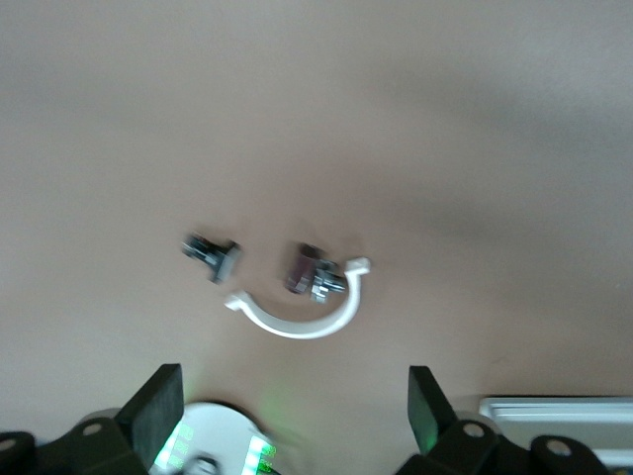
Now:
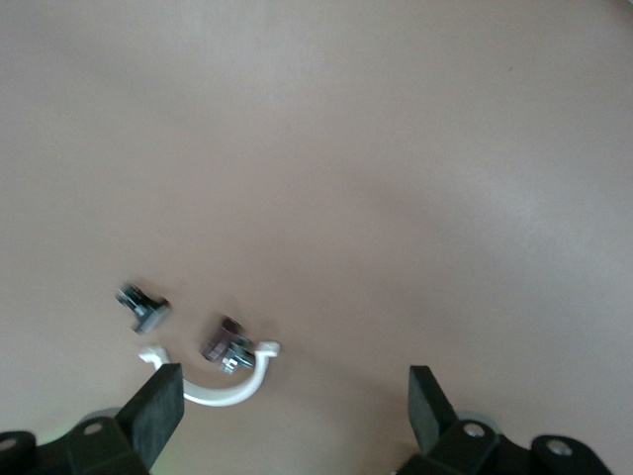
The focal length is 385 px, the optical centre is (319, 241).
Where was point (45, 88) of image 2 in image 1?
[21, 32]
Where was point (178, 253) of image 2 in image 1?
[231, 187]
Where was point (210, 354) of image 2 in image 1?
[297, 287]
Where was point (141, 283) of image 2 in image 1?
[204, 230]
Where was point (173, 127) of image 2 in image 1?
[177, 33]
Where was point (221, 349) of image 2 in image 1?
[307, 279]
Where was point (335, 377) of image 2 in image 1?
[439, 280]
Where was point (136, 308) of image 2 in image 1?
[207, 257]
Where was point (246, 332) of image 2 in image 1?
[329, 254]
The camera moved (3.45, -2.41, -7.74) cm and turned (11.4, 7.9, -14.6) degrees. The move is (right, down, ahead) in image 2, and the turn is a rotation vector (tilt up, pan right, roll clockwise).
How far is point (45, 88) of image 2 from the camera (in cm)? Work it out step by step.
Same point in image 1: (21, 32)
Lens distortion: small
Corrected for the turn = (21, 32) rotated by (-11.4, -7.9, 14.6) degrees = (21, 33)
Disparity in y = 33 - 88 = -55 px
Pixels from centre = 33 - 241 = -208 px
Depth = (focal length * move down - pixels from centre * move ahead) / disparity = (385 * (-2.41) - (-208) * (-7.74)) / (-55) = (-927.85 - 1609.92) / (-55) = -2537.77 / (-55) = 46.1 cm
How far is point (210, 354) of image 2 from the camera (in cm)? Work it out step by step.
Same point in image 1: (297, 287)
Lens distortion: small
Corrected for the turn = (297, 287) rotated by (-11.4, -7.9, 14.6) degrees = (219, 354)
Disparity in x = 219 - 210 = 9 px, too small to triangulate
Estimated depth ≈ 53.9 cm
